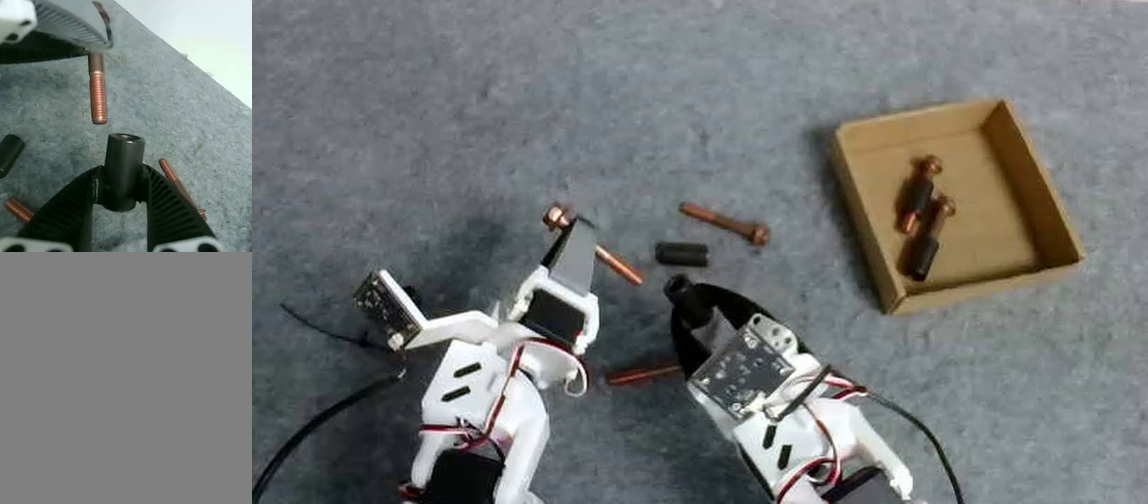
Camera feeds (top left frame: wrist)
Operator: From the loose sleeve located at [3, 155], how far is the held sleeve located at [123, 158]? Say it as you would aloud.
Robot: twelve centimetres
Operator: how far between the held bolt located at [97, 89] and the spot at pixel [193, 215]
Say it as you would aloud.
Robot: eight centimetres
Operator: Depth of the held sleeve located at [123, 158] from the viewer? Say it as you would aloud.
Robot: twelve centimetres
Operator: The loose sleeve located at [3, 155] is less than 46 centimetres from camera, true? (Y/N)
Robot: Y
Operator: Camera-to-held bolt located at [97, 89] range? Say it as you would aloud.
Robot: thirteen centimetres
